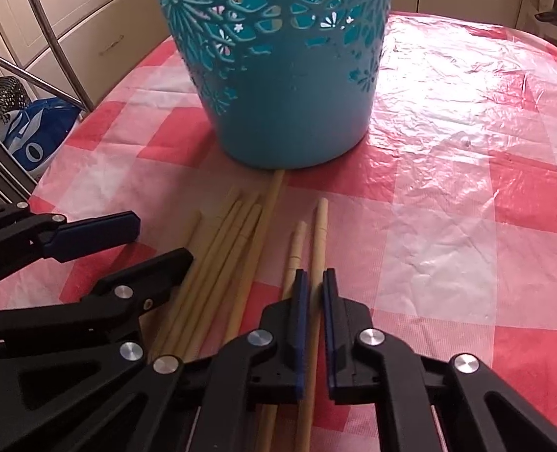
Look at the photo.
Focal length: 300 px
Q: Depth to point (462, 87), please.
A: around 0.180 metres
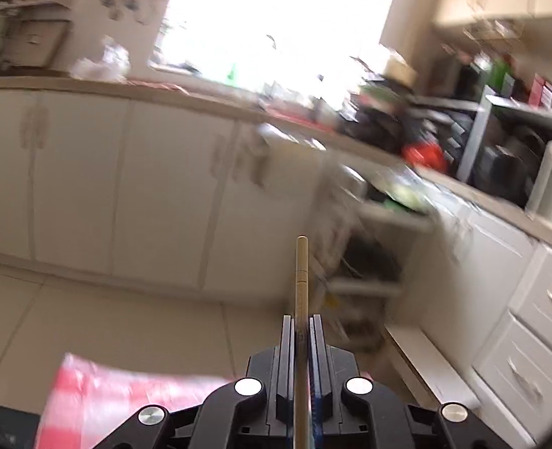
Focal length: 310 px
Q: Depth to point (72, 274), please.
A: around 1.064 metres
